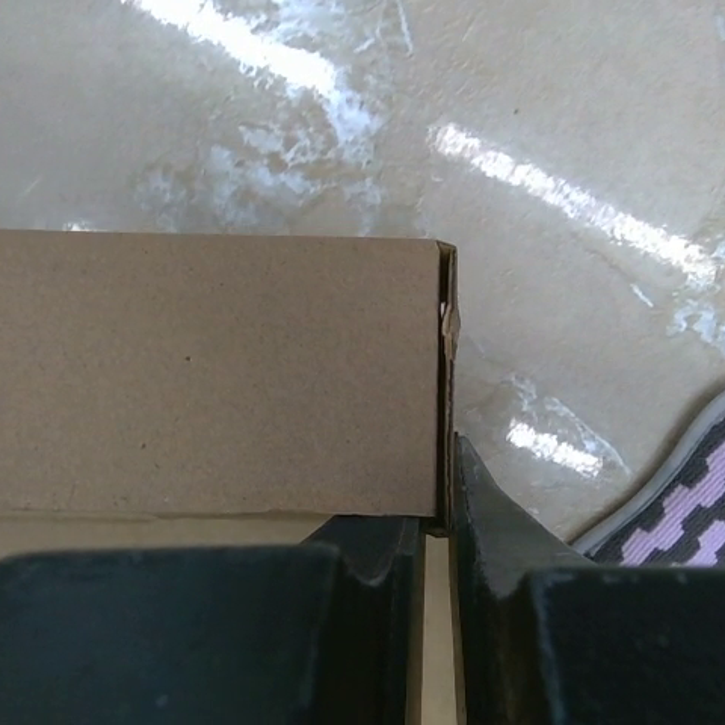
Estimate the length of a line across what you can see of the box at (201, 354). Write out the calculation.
True span: about 4.9 cm
Edges: (200, 515), (203, 236)
Span in the image = sqrt((203 - 200)^2 + (515 - 236)^2) = 279 px
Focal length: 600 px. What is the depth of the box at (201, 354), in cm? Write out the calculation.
Distance from the camera = focal length * true span / span in the image = 600 * 4.9 / 279 = 10.5 cm
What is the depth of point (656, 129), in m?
0.220
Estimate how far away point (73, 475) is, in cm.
9.6
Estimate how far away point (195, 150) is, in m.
0.223
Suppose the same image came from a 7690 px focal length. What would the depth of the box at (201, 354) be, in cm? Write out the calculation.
Distance from the camera = focal length * true span / span in the image = 7690 * 4.9 / 279 = 135.1 cm
